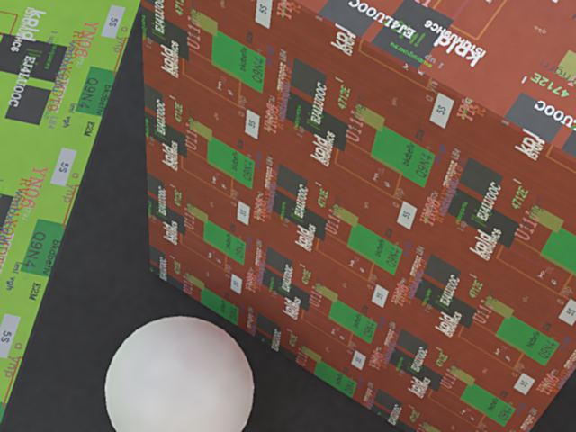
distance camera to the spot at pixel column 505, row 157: 33.2 cm
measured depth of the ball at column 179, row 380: 45.1 cm
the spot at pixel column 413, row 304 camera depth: 42.2 cm
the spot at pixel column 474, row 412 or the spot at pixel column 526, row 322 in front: the spot at pixel column 526, row 322
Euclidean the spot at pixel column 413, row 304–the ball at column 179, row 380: 9.2 cm
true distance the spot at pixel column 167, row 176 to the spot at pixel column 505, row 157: 16.1 cm
